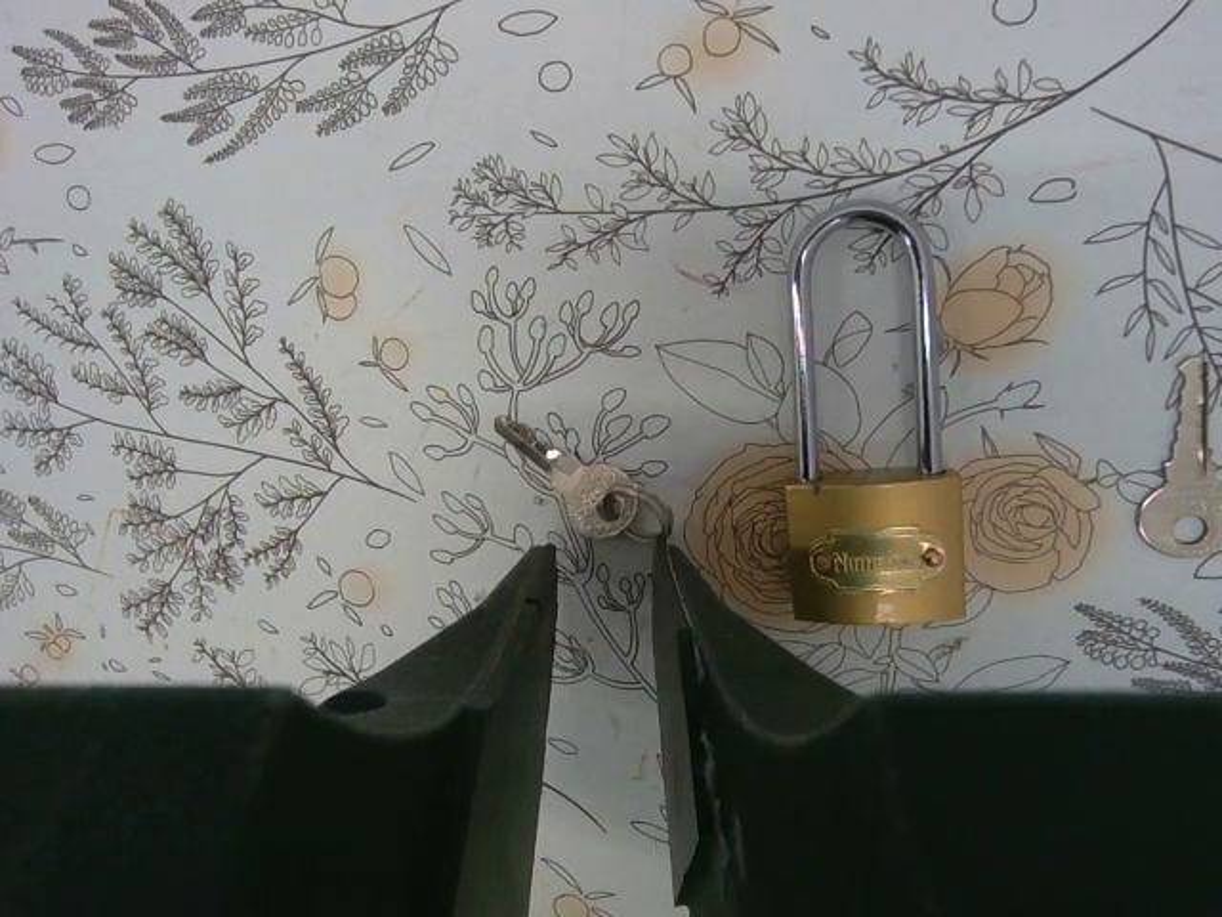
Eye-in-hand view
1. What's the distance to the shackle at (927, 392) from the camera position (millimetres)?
134 mm
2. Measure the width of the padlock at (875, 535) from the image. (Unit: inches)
1.0 in
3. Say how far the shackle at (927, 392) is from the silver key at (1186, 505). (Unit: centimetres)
4.8 cm
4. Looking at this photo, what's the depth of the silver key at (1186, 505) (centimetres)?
12.8 cm
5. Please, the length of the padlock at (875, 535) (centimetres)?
7.3 cm
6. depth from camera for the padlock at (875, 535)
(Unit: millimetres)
130 mm
